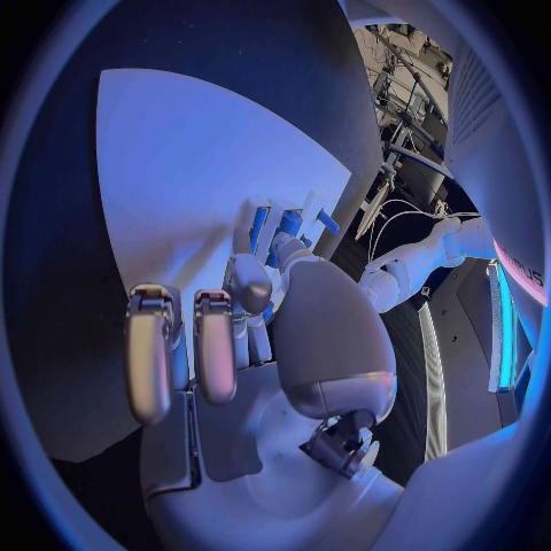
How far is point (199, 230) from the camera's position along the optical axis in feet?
0.372

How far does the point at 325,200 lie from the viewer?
263mm

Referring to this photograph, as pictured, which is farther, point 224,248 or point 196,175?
point 224,248

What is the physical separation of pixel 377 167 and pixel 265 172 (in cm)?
57.6

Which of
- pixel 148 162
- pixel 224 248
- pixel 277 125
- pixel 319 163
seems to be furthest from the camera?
pixel 319 163

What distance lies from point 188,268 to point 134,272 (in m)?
0.048

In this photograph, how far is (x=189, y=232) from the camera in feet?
0.354

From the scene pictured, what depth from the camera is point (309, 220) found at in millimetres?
261

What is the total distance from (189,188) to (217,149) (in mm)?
28

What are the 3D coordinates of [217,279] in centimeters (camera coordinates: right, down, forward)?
(-6.0, 0.4, 16.7)

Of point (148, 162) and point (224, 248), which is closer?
point (148, 162)

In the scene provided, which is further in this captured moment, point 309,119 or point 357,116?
point 357,116

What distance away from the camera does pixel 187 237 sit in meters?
0.108

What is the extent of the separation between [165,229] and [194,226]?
0.023 metres

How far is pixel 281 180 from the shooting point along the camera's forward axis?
0.152 m

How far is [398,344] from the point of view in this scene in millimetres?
1329

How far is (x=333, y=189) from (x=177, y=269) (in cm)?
27.9

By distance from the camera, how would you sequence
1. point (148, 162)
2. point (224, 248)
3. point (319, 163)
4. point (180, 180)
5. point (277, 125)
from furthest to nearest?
1. point (319, 163)
2. point (224, 248)
3. point (277, 125)
4. point (180, 180)
5. point (148, 162)

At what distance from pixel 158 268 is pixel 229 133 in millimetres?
94

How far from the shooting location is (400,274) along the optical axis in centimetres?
31.0

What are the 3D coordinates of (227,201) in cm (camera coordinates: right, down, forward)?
(-3.6, -4.9, 11.9)

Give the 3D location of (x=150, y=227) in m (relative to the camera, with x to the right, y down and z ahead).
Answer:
(-0.079, -0.025, 0.081)

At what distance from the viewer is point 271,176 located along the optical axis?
0.138m
